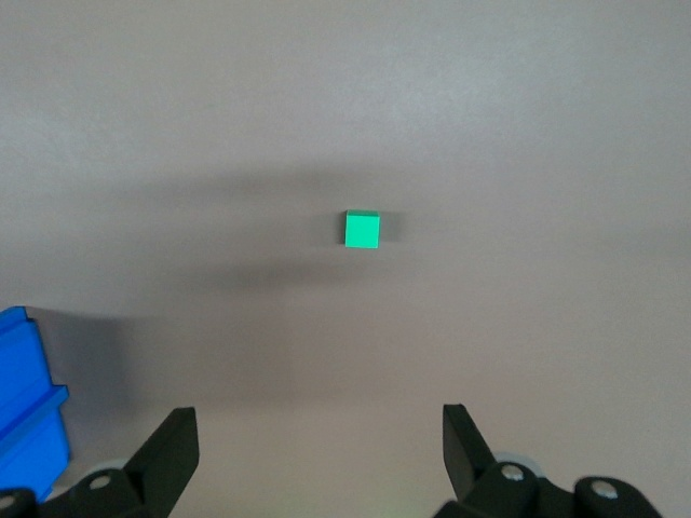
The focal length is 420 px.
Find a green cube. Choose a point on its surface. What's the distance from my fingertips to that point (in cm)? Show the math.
Where the fingertips would meet: pixel (320, 412), depth ≈ 16.4 cm
Green cube: pixel (361, 221), depth ≈ 45.0 cm
Ahead = object depth - fingertip depth = 45.0 - 16.4 = 28.6 cm
Right of the fingertips ≈ 2.5 cm
Down from the fingertips ≈ -10.2 cm
Total distance = √(ahead² + right² + down²) = √(28.6² + 2.5² + (-10.2)²) = 30.5 cm
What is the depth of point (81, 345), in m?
0.540
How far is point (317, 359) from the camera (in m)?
0.532
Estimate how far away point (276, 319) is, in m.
0.517
